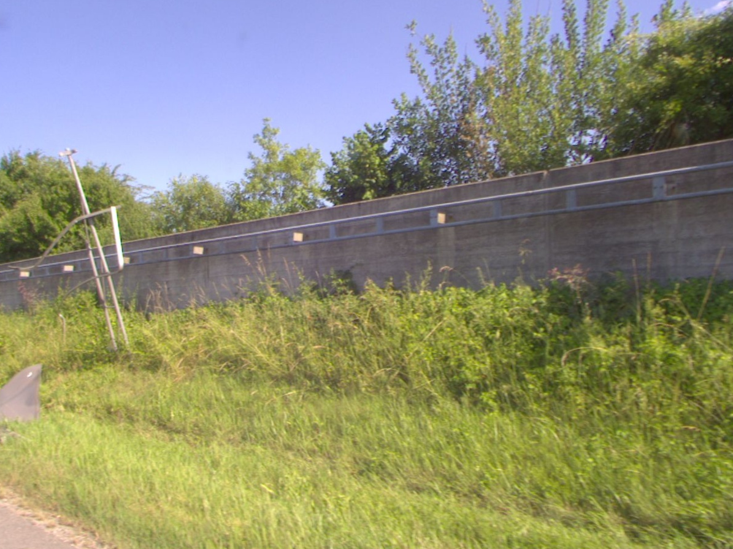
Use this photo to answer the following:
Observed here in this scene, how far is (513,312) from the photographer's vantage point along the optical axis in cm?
649

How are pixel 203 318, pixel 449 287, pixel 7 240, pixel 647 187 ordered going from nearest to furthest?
pixel 647 187 < pixel 449 287 < pixel 203 318 < pixel 7 240

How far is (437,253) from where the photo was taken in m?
8.12

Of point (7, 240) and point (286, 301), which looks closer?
point (286, 301)

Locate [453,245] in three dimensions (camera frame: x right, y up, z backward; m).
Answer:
(1.10, 0.36, -8.01)

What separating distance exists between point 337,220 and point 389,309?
2117 mm

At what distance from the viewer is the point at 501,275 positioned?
7.62 meters

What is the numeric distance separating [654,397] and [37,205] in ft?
57.2

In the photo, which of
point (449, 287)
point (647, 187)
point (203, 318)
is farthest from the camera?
point (203, 318)

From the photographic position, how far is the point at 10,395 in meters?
9.46

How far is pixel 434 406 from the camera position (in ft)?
20.7

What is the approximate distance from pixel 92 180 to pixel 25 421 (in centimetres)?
1252

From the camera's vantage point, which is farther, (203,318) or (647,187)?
(203,318)

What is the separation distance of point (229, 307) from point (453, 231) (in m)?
4.23

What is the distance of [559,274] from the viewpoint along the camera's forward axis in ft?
21.8

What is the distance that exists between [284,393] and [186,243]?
486cm

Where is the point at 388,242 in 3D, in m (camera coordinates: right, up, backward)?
(0.29, 0.43, -8.60)

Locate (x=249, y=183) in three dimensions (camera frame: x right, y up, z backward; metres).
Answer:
(-2.73, 2.04, -13.91)

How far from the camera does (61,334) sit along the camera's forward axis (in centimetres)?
1168

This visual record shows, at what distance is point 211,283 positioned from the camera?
10.9m

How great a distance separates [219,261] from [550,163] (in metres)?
5.69

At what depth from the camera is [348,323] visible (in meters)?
7.81

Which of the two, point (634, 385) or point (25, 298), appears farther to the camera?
point (25, 298)
